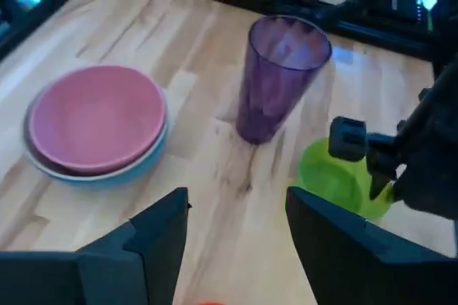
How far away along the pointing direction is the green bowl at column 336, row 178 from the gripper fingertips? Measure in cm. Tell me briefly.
25.7 cm forward.
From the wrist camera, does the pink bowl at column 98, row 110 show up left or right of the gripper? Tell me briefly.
Left, no doubt.
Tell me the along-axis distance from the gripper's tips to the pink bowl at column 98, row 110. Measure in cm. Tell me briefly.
26.7 cm along the approach axis.
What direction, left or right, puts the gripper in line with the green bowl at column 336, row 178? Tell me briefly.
The green bowl at column 336, row 178? right.
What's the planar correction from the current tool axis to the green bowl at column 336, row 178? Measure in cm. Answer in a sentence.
Shift 17.3 cm right and 10.6 cm down.
